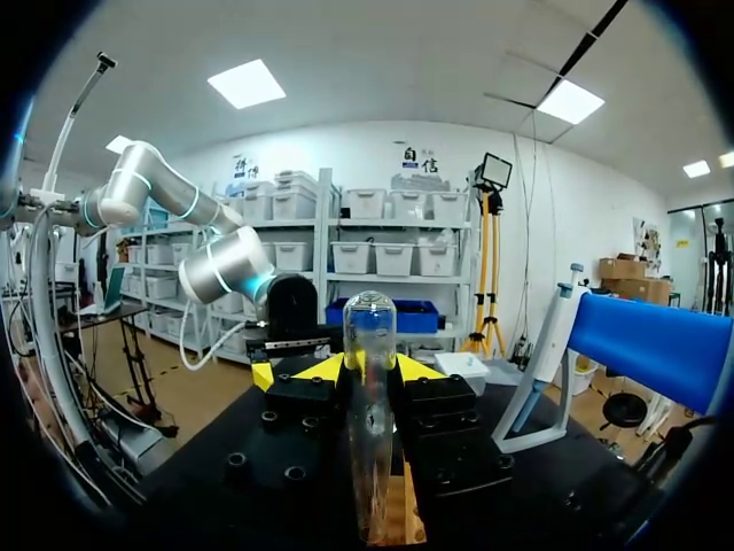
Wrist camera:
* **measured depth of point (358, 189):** 1.78 m.
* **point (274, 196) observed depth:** 1.88 m.
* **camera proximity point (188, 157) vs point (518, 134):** Point (518, 134).
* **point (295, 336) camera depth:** 0.29 m.
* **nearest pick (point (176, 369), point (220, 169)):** Point (176, 369).
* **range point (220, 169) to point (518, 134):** 3.74 m.
